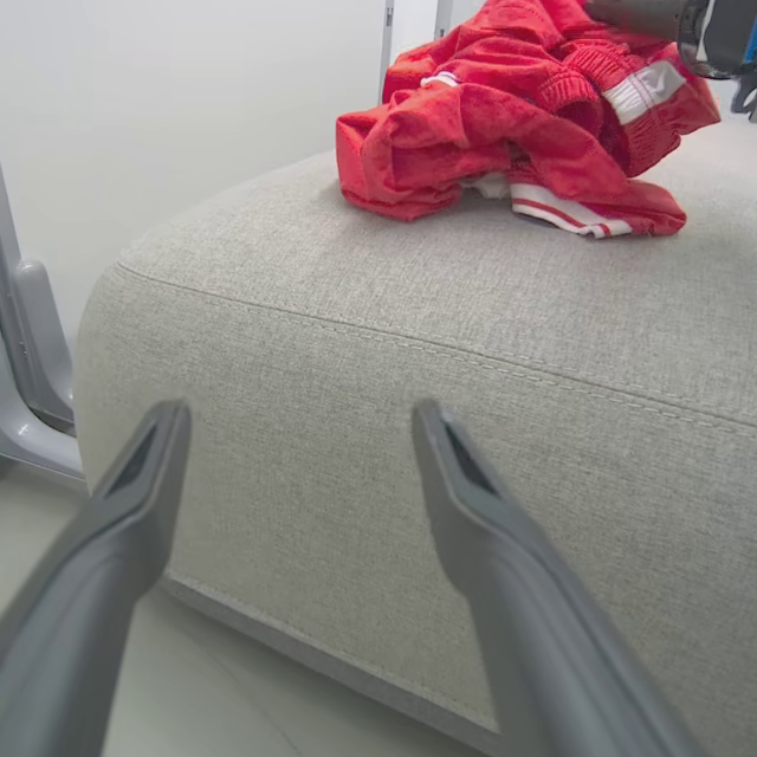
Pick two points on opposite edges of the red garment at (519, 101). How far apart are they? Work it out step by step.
True size ≈ 17.4 cm
Edge pixels: (385, 101), (712, 101)
Apparent size = 712 - 385 = 327 px
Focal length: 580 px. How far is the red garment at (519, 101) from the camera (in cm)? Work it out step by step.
Depth = focal length × true size / apparent size = 580 × 17.4 / 327 = 30.9 cm
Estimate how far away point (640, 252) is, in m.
0.303
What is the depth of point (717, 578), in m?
0.231
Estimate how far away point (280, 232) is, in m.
0.356
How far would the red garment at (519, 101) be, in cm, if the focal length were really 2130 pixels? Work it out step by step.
Depth = focal length × true size / apparent size = 2130 × 17.4 / 327 = 113.3 cm
